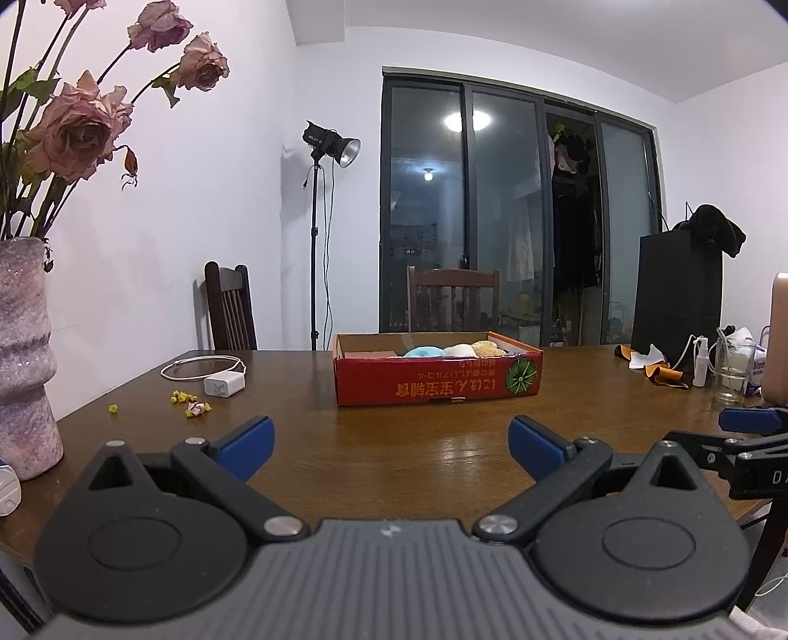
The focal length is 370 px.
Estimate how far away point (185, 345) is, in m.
0.866
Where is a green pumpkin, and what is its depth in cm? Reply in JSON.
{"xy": [520, 376], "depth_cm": 54.7}
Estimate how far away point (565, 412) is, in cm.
47.7
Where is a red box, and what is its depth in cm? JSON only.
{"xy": [438, 381], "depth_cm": 52.7}
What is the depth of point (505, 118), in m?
2.228
